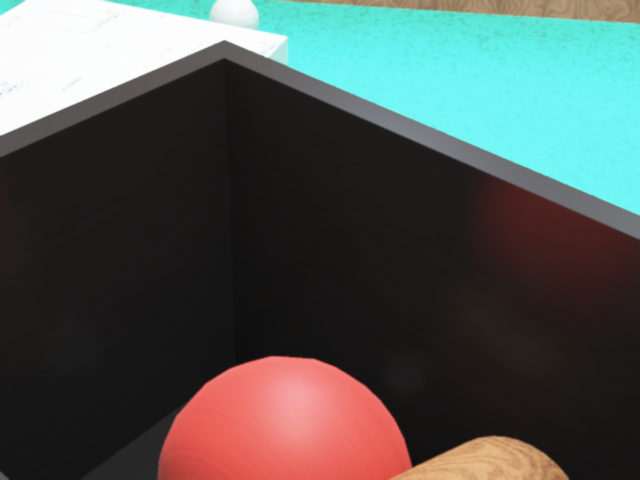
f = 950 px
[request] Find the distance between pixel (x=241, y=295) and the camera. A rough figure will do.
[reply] 439 millimetres.
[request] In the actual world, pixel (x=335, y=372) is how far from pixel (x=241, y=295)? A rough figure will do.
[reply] 156 millimetres.
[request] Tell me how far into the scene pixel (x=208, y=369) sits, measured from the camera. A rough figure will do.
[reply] 453 millimetres.
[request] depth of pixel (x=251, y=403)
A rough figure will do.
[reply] 270 millimetres.
